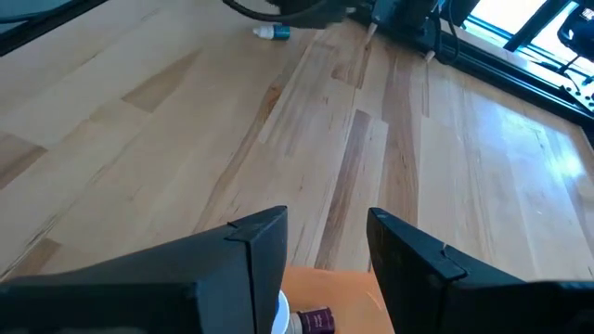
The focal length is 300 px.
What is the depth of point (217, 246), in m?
0.064
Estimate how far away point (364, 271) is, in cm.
24.4
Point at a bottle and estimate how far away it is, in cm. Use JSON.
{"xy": [277, 32], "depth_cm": 39.9}
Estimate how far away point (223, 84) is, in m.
0.319
